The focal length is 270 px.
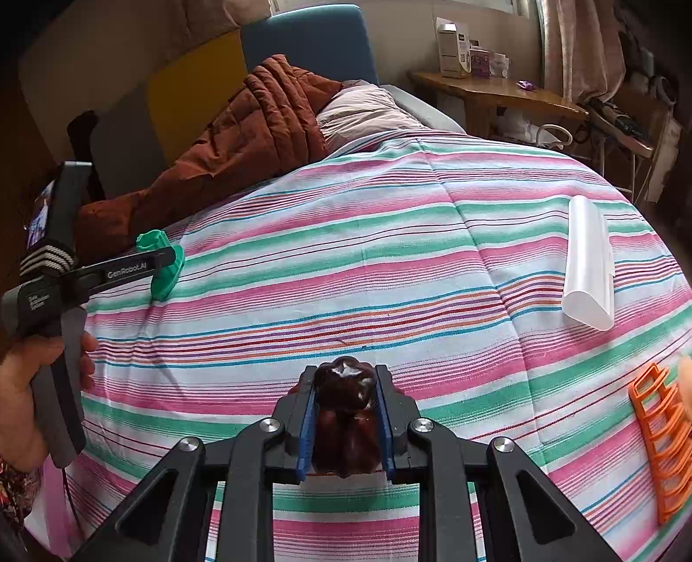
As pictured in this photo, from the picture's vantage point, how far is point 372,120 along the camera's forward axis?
399 millimetres

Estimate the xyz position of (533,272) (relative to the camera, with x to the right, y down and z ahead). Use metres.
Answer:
(0.152, -0.010, 0.181)

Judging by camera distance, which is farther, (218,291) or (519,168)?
(519,168)

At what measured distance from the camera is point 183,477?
0.046 meters

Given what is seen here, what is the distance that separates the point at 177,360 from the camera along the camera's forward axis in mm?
192

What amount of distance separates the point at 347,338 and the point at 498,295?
0.116 metres

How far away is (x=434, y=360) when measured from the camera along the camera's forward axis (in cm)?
15.7

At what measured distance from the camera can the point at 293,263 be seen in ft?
0.778

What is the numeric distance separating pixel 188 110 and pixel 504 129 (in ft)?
3.308

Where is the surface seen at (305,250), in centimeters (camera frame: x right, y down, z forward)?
(-3.7, -2.8, 24.4)

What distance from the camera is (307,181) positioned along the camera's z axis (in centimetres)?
31.8

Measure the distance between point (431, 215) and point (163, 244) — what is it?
272 mm

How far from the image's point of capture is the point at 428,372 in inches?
6.02

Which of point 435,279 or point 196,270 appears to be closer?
point 435,279

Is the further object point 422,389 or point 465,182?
point 465,182

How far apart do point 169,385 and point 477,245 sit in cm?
28.9

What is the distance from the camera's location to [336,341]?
180mm

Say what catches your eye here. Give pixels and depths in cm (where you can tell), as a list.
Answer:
- white translucent tray [588, 268]
- orange lattice rack [663, 438]
- striped bedspread [390, 259]: 21.8 cm
